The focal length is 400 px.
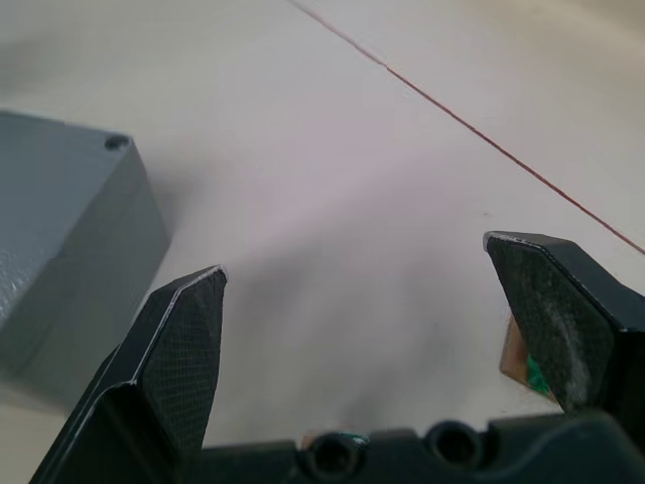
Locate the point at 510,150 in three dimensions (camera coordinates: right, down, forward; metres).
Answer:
(0.111, -0.053, 0.233)

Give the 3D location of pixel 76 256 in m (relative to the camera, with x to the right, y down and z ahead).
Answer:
(-0.065, 0.005, 0.101)

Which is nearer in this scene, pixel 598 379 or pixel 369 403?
pixel 598 379

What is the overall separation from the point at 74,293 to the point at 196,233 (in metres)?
0.060

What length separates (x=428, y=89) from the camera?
0.843 feet

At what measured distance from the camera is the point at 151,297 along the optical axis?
7.9 centimetres

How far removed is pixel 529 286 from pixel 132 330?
0.079 m

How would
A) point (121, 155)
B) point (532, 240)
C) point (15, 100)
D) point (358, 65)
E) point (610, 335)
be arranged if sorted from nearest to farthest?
point (610, 335) → point (532, 240) → point (121, 155) → point (15, 100) → point (358, 65)

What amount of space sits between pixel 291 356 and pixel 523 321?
0.074 m

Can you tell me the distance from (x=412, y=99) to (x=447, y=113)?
2.4 cm

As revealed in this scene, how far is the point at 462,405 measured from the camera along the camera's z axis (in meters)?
0.139

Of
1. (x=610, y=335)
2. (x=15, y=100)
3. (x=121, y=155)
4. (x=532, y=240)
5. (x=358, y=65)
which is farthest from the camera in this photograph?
(x=358, y=65)

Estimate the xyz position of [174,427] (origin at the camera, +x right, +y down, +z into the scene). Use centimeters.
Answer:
(-2.5, 3.2, 6.6)

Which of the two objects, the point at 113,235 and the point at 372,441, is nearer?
the point at 372,441

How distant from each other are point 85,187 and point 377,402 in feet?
0.369

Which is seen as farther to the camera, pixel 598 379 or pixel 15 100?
pixel 15 100

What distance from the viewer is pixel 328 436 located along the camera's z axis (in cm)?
6.0

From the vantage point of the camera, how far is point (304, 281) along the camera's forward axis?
153 millimetres

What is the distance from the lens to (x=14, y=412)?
11.2 centimetres

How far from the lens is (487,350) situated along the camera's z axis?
0.151 meters

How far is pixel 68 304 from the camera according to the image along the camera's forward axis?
0.332ft

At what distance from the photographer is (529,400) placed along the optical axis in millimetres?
145

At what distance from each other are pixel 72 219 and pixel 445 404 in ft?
0.428
